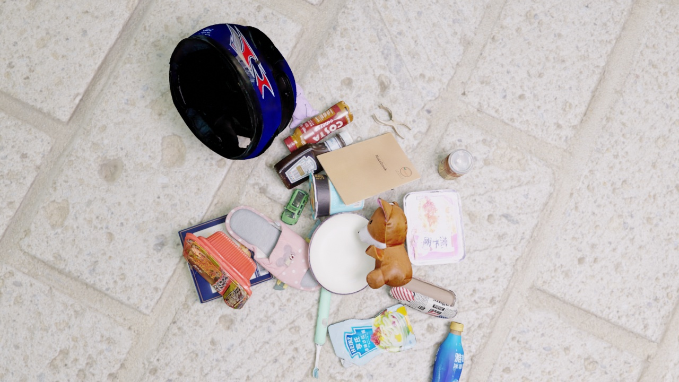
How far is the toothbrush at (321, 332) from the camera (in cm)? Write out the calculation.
Edges: (326, 289), (314, 378)
Physical size across the line of sight ≈ 21.0 cm
Size in the image = √((326 − 314)² + (378 − 289)²) = 90 px
Focal length ≈ 490 px
Distance from the camera = focal length × physical size ÷ size in the image = 490 × 21.0 ÷ 90 = 114.3 cm
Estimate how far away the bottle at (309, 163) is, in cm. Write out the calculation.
Edges: (280, 178), (349, 134)
Physical size across the line of sight ≈ 19.6 cm
Size in the image = √((349 − 280)² + (178 − 134)²) = 82 px
Distance from the camera = focal length × physical size ÷ size in the image = 490 × 19.6 ÷ 82 = 117.1 cm
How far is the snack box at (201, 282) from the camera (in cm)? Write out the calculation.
Edges: (200, 301), (272, 276)
Physical size across the line of sight ≈ 18.2 cm
Size in the image = √((272 − 200)² + (301 − 276)²) = 76 px
Distance from the camera = focal length × physical size ÷ size in the image = 490 × 18.2 ÷ 76 = 117.3 cm
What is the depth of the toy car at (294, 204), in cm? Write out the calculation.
Edges: (303, 190), (286, 223)
Physical size across the line of sight ≈ 9.1 cm
Size in the image = √((303 − 286)² + (223 − 190)²) = 37 px
Distance from the camera = focal length × physical size ÷ size in the image = 490 × 9.1 ÷ 37 = 120.5 cm
